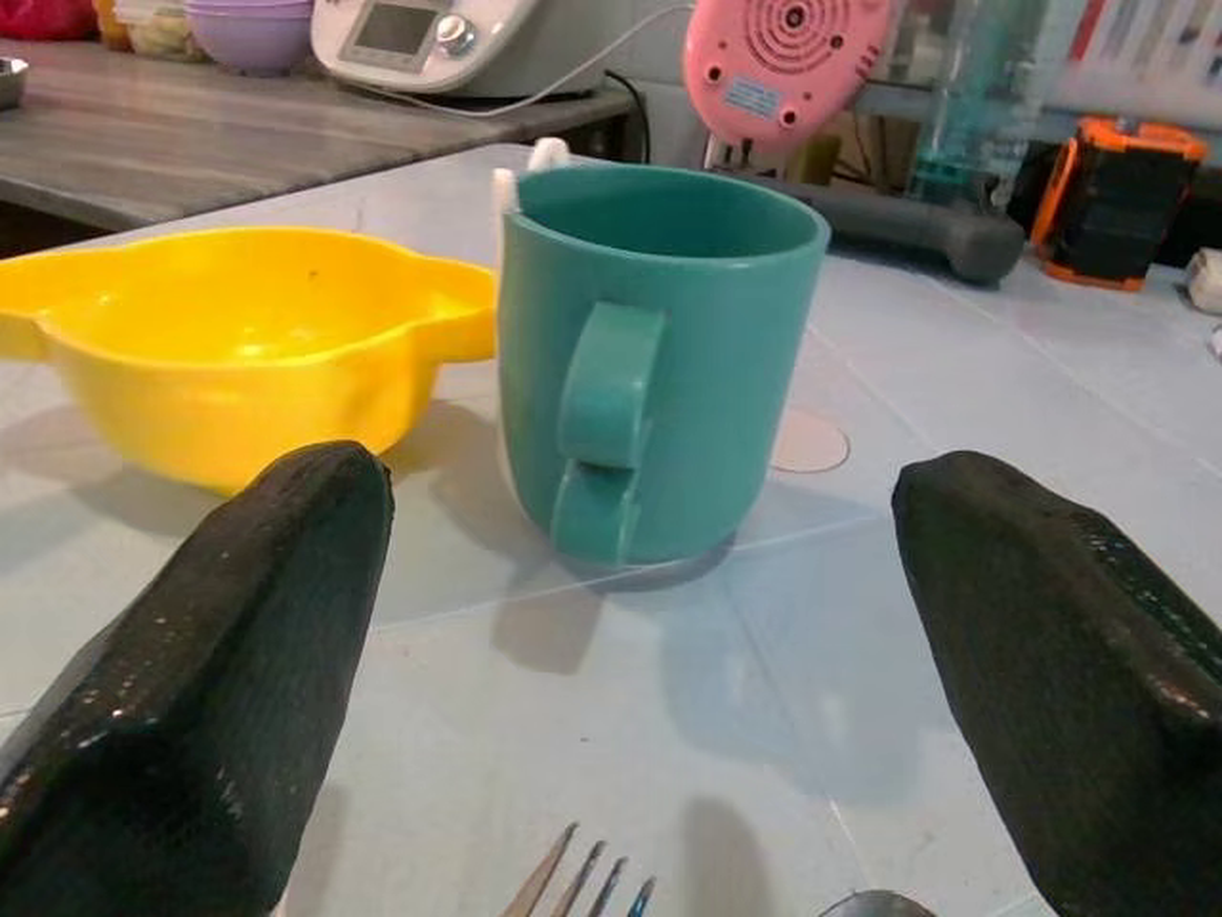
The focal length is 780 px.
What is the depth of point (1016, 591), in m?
0.073
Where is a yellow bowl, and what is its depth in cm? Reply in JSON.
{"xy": [294, 304], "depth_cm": 26.7}
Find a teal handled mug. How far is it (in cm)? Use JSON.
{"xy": [659, 285], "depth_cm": 15.3}
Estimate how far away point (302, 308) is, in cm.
26.8
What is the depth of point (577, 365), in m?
0.148
